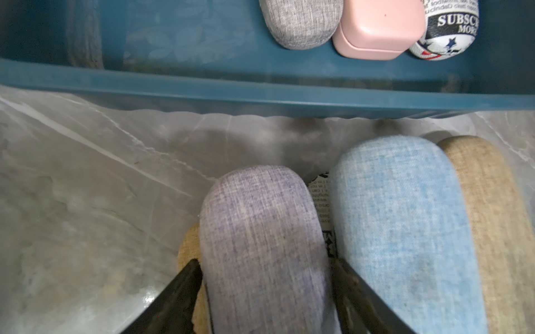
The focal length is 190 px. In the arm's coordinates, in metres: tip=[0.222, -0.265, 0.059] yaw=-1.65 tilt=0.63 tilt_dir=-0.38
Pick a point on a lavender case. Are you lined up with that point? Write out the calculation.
Lavender case: at (260, 231)
Where the gripper would land, going straight down: (266, 270)
Offset right in the image ≈ -0.007 m
Offset up in the image ≈ 0.023 m
Image right, in the arm's axes = (cos(yaw), sin(yaw)) = (cos(-1.65), sin(-1.65)) = (-0.079, -0.997)
Image up, in the arm's axes = (-sin(yaw), cos(yaw)) = (0.997, -0.079)
Move = offset right * image right + offset up * image up = -0.007 * (-0.079, -0.997) + 0.023 * (0.997, -0.079) = (0.023, 0.005) m
Goal = tip + move = (0.222, -0.265) + (0.023, 0.005) = (0.245, -0.260) m
Length of the move = sqrt(0.023^2 + 0.005^2) = 0.024 m
Lined up (within 0.02 m)? 0.024 >= 0.02, so no
